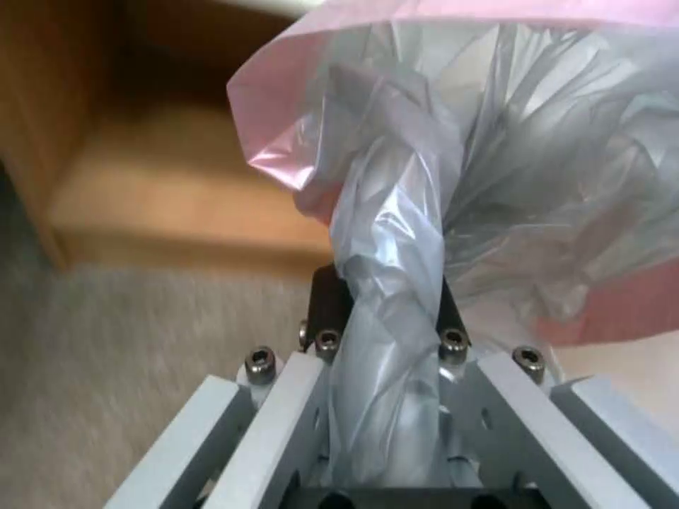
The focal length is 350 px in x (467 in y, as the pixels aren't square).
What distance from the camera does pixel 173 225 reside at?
0.410 metres

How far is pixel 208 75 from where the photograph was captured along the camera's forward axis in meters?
0.562

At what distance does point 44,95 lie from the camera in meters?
0.355

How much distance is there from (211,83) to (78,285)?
292 mm

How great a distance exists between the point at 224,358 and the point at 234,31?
0.386m

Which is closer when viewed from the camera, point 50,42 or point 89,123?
point 50,42

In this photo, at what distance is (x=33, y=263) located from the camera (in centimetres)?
41.6

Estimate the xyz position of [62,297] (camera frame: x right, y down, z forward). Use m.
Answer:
(-0.330, 0.039, 0.409)

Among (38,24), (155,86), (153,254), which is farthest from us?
(155,86)

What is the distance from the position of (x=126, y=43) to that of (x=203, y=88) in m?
0.125

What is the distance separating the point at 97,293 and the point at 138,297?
47 mm

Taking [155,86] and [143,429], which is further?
[155,86]

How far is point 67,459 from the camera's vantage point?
1.141 feet

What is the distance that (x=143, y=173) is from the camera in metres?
0.436

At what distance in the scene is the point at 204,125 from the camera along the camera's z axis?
504 mm

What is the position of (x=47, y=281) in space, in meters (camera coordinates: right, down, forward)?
(-0.350, 0.024, 0.412)

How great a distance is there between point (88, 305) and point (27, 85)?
0.187 metres

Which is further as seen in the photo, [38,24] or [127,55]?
[127,55]

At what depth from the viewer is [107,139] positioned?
44.8cm

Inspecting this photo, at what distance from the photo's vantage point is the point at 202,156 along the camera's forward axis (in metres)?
0.472

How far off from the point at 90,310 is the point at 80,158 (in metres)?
0.142

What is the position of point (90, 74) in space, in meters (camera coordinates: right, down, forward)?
(-0.318, -0.173, 0.439)

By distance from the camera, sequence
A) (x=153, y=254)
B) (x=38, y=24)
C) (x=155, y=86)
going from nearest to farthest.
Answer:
(x=38, y=24) < (x=153, y=254) < (x=155, y=86)
